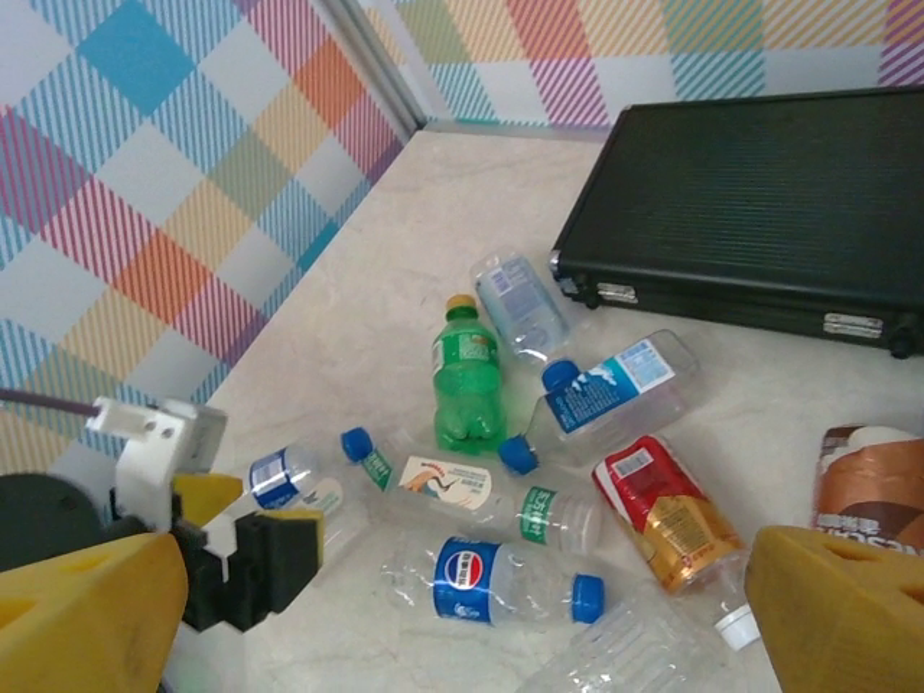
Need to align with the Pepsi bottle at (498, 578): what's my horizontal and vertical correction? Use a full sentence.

The alignment correction needed for the Pepsi bottle at (498, 578) in the end effector's frame is 0.027m to the right and 0.234m down.

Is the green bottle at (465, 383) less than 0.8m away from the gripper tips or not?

Yes.

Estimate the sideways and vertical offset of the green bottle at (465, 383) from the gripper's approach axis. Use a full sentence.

The in-plane displacement from the gripper axis to the green bottle at (465, 383) amounts to 0.005m to the right and 0.166m down.

